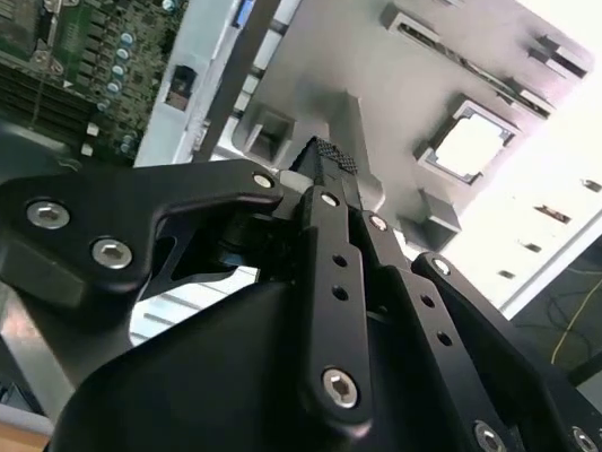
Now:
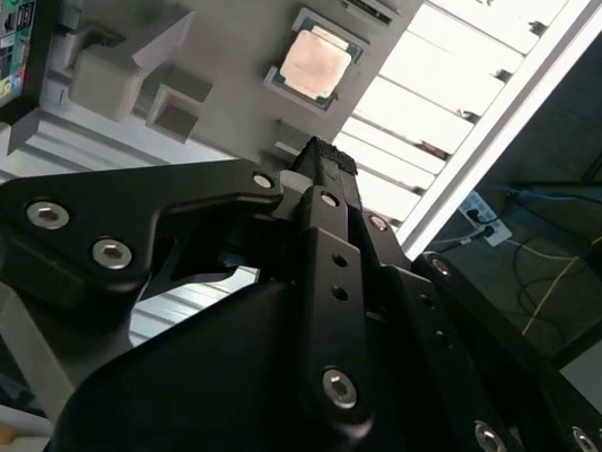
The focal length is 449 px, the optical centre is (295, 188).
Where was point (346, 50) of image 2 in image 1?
[499, 135]
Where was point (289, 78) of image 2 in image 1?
[442, 158]
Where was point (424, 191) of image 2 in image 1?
[539, 248]
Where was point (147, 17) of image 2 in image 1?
[316, 103]
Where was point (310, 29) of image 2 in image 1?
[469, 118]
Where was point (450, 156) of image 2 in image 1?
[569, 219]
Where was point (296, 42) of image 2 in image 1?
[455, 128]
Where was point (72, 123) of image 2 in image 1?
hidden
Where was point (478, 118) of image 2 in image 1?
[600, 187]
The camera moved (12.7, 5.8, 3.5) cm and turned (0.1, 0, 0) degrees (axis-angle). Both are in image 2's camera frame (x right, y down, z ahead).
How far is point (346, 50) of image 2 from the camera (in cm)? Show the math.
Match in image 1: (499, 135)
Lens distortion: small
With the camera's turn undone = (499, 135) rotated by (-0.1, 0, 0) degrees = (499, 136)
Disparity in x = 499 − 346 = 153 px
Pixels from centre = 499 − 295 = 204 px
Depth = (focal length × move right − pixels from centre × move ahead) / disparity = (449 × 12.7 − 204 × 3.5) / 153 = (5702.3 − 714) / 153 = 4988.3 / 153 = 32.6 cm
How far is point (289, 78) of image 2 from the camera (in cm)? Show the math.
Match in image 1: (442, 158)
Lens distortion: small
With the camera's turn undone = (442, 158) rotated by (-0.1, 0, 0) degrees = (442, 159)
Disparity in x = 442 − 289 = 153 px
Pixels from centre = 442 − 295 = 147 px
Depth = (focal length × move right − pixels from centre × move ahead) / disparity = (449 × 12.7 − 147 × 3.5) / 153 = (5702.3 − 514.5) / 153 = 5187.8 / 153 = 33.9 cm
